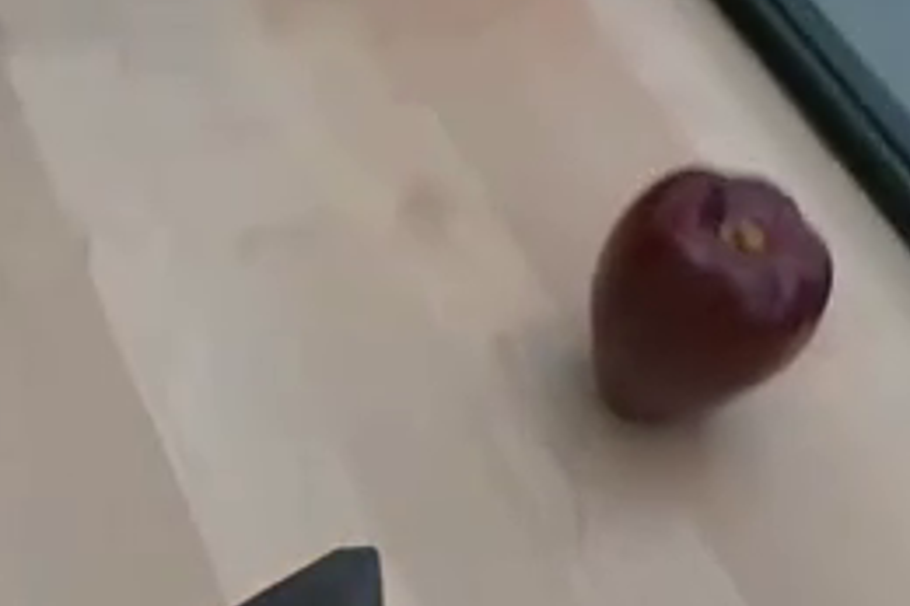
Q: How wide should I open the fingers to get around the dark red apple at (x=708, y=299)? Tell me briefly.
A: Looks like 3 inches.
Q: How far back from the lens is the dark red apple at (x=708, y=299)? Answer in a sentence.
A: I'd say 13 inches.
